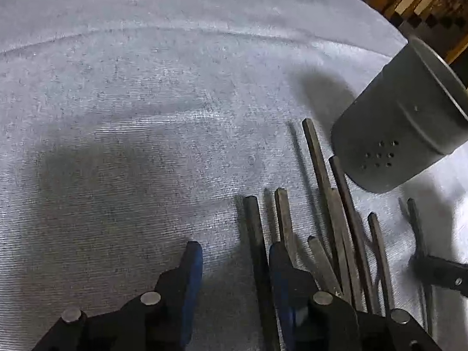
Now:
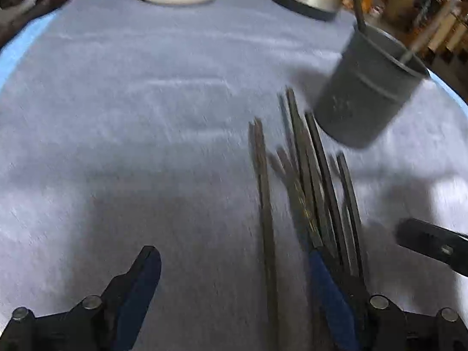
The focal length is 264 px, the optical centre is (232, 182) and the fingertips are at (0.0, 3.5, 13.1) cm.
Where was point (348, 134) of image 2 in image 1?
[377, 181]
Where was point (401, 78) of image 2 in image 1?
[457, 132]
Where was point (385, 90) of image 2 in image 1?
[434, 142]
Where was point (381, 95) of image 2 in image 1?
[429, 146]
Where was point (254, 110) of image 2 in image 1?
[260, 155]
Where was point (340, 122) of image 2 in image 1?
[371, 171]
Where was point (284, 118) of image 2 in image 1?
[301, 166]
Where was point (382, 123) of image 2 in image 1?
[417, 171]
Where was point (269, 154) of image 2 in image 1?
[296, 240]
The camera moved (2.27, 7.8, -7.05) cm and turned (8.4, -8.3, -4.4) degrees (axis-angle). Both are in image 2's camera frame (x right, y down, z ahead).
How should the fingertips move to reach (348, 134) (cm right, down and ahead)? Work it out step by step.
Same point in image 1: (377, 181)
Lens distortion: large, but it mostly cancels out here
Corrected for the turn = (377, 181) rotated by (-8.4, 8.3, 4.4) degrees = (432, 236)
Parallax in y = 236 - 134 = 102 px
Pixels from centre = 236 - 182 = 54 px
Depth = (focal length × move down - pixels from centre × move ahead) / parallax = (264 × 7.8 - 54 × (-7.05)) / 102 = (2059.2 - (-380.7)) / 102 = 2439.9 / 102 = 23.9 cm
Right of the camera ≈ 11.5 cm
Down from the camera ≈ -4.7 cm
From the fingertips = (right, down, depth) - fingertips = (11.5, -4.7, 23.9) - (0.0, 3.5, 13.1) = (11.5, -8.2, 10.8) cm
Would the fingertips close on that exact spot? no
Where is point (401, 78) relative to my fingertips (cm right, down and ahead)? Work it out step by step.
Same point in image 1: (457, 132)
Lens distortion: too large to triangulate
Estimated depth ≈ 16.5 cm
Right of the camera ≈ 13.3 cm
Down from the camera ≈ -8.2 cm
From the fingertips = (right, down, depth) - fingertips = (13.3, -8.2, 16.5) - (0.0, 3.5, 13.1) = (13.3, -11.7, 3.4) cm
Would the fingertips close on that exact spot? no
